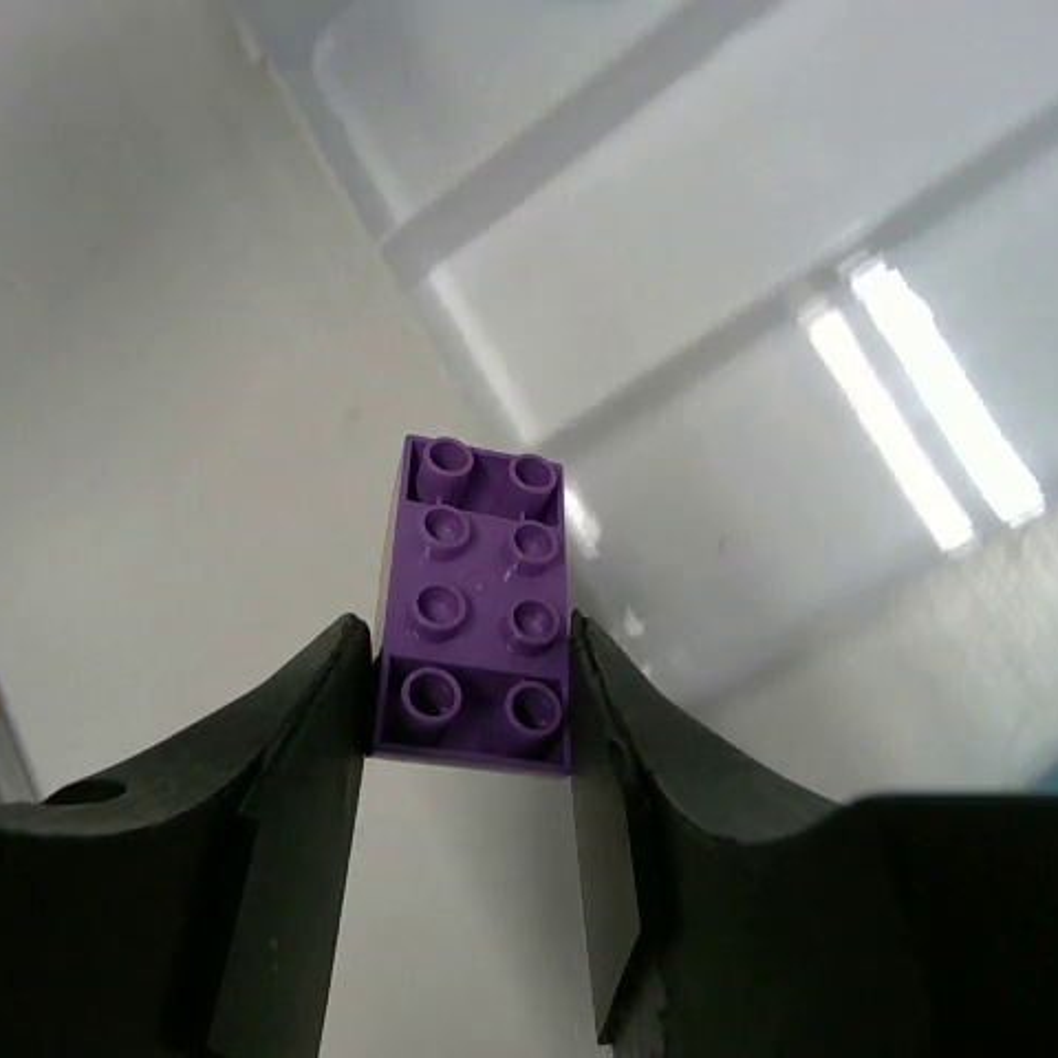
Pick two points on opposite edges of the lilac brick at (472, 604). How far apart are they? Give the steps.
True size ~ 3.0 cm
Opposite edges: (382, 600), (567, 609)
Size in the image = sqrt((567 - 382)**2 + (609 - 600)**2) = 185 px
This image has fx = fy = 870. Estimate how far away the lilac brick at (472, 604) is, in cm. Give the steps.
Depth = focal length * true size / size in the image = 870 * 3.0 / 185 = 14.1 cm
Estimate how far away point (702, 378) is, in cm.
25.4
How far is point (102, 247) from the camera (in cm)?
34.7
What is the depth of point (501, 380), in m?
0.28
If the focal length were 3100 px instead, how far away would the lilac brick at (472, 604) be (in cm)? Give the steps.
Depth = focal length * true size / size in the image = 3100 * 3.0 / 185 = 50.3 cm
